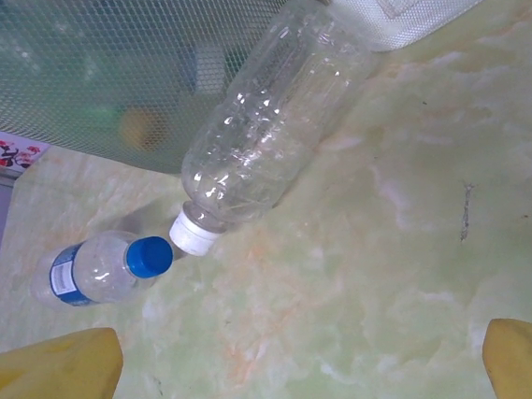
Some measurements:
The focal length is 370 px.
How much left-right adjustment before the fingers are lined up with the blue-capped bottle at <103, 269>?
A: right 148 millimetres
B: left 148 millimetres
B
Is the white-capped bottle at <309, 63> within 20 millimetres of the gripper's line of approach?
A: No
B: Yes
A
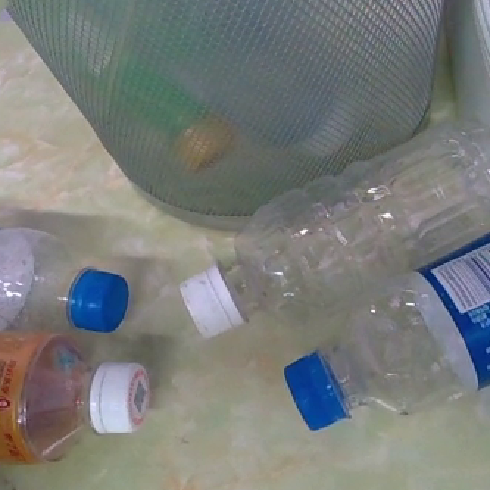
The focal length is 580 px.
How much left-right adjustment before the fingers are lined up with the blue cap at <312, 383>?
A: right 23 millimetres
B: left 23 millimetres
A
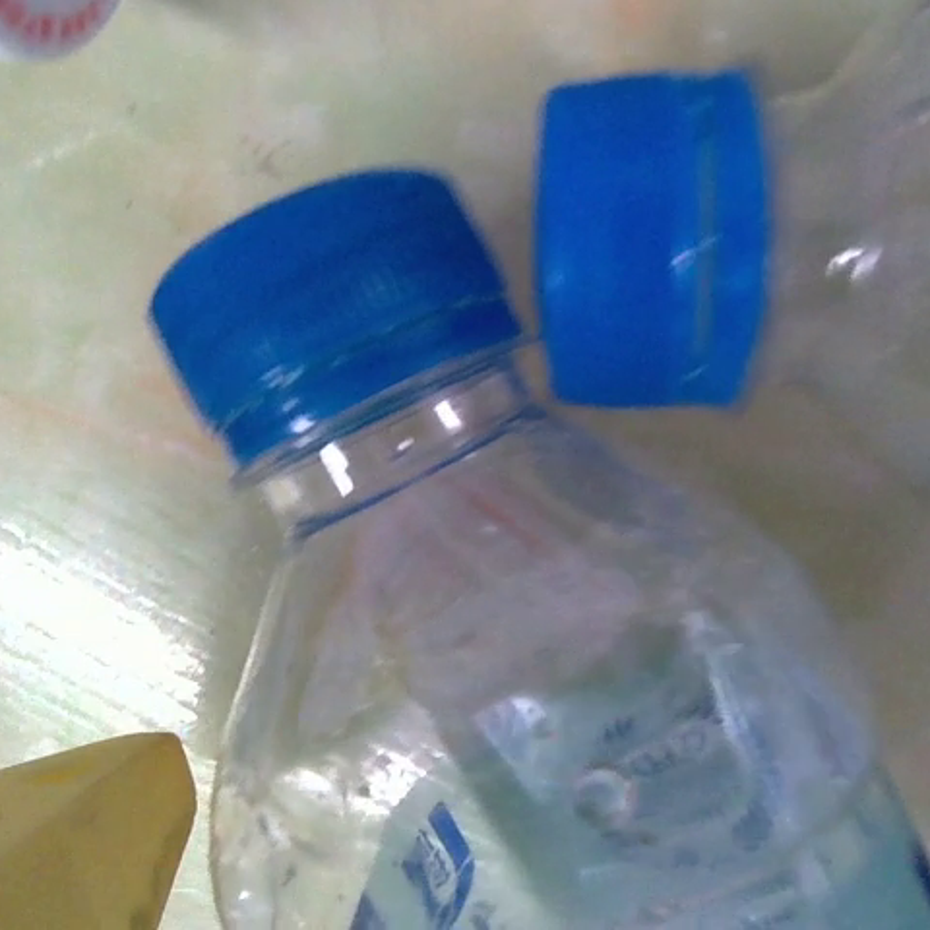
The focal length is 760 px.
How much left-right adjustment before the fingers are lined up with the blue cap at <651, 163>?
Right 8 millimetres
